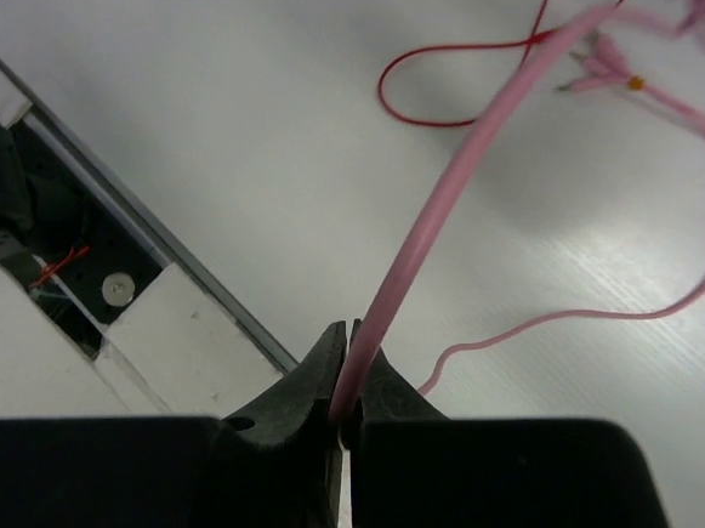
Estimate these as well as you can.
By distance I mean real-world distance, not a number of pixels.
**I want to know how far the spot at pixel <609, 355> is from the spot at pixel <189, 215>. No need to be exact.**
approximately 36 cm

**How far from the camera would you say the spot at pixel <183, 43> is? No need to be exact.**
approximately 43 cm

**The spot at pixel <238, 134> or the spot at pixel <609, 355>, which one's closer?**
the spot at pixel <609, 355>

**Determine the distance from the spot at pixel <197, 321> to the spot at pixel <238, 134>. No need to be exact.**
approximately 16 cm

